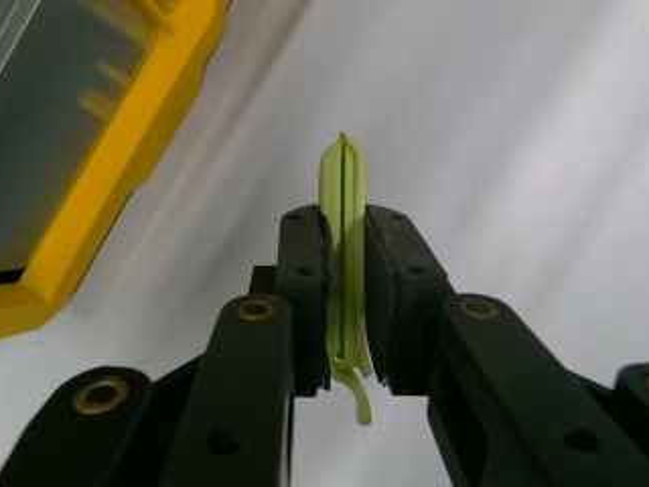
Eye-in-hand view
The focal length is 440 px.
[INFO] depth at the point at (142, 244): 19.7 cm
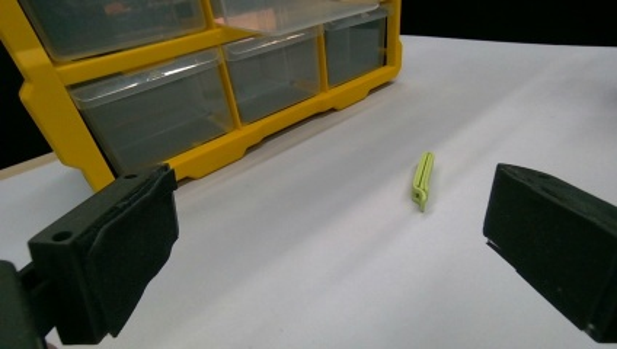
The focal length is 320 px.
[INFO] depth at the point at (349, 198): 25.0 cm
